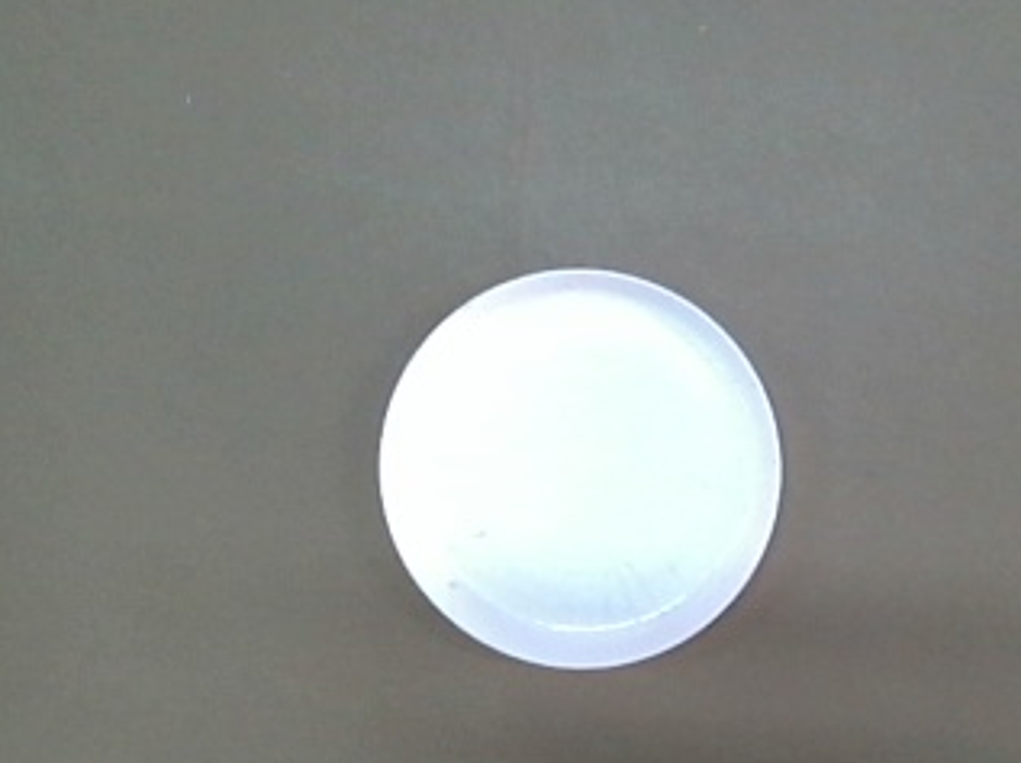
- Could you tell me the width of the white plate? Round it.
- 0.19 meters
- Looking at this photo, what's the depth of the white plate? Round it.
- 0.58 meters
